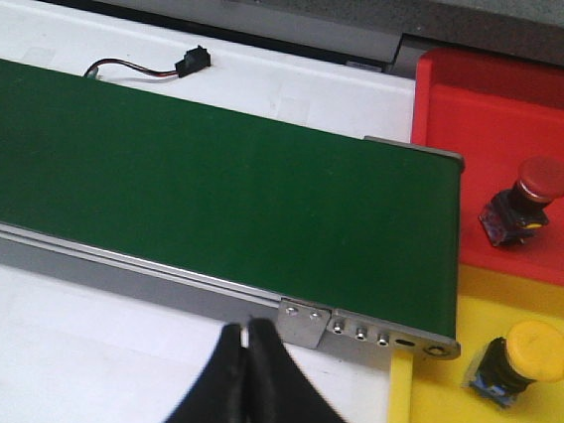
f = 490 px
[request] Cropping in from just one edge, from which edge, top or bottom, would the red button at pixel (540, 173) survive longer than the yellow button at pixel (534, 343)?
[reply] Bottom
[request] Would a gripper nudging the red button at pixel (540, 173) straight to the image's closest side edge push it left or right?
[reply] Right
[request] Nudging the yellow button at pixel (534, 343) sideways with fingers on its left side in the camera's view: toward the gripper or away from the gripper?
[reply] Away from the gripper
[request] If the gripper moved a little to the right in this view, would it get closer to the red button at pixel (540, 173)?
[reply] Yes
